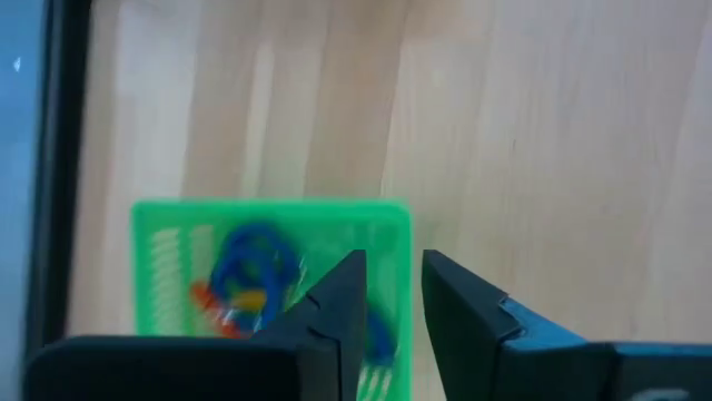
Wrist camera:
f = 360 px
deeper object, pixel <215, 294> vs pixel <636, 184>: pixel <215, 294>
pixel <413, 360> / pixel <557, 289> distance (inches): 3.5
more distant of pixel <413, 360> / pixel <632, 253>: pixel <413, 360>
